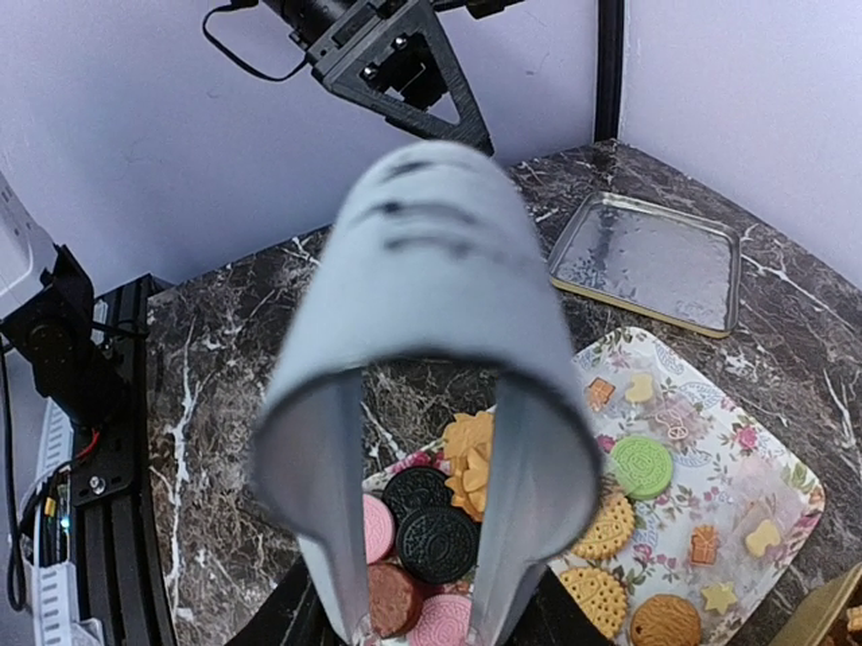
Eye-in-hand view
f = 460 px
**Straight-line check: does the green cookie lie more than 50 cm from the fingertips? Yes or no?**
no

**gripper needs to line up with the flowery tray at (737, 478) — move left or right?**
right

